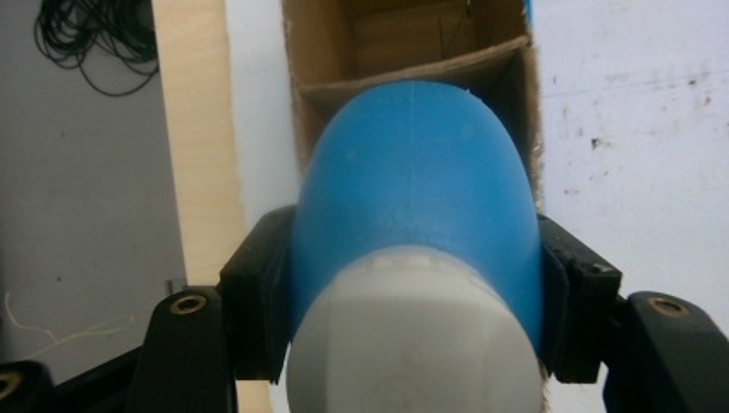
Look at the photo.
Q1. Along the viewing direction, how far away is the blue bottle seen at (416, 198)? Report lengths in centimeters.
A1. Around 7.3 centimeters.

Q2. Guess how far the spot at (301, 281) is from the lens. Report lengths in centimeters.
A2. Around 7.9 centimeters.

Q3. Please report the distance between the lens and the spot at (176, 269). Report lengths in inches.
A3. Around 44.1 inches.

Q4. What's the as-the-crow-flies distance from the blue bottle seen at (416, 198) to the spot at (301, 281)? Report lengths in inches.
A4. Around 1.2 inches.

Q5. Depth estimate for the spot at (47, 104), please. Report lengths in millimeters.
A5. Around 1191 millimeters.

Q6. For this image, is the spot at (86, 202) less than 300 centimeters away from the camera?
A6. Yep.

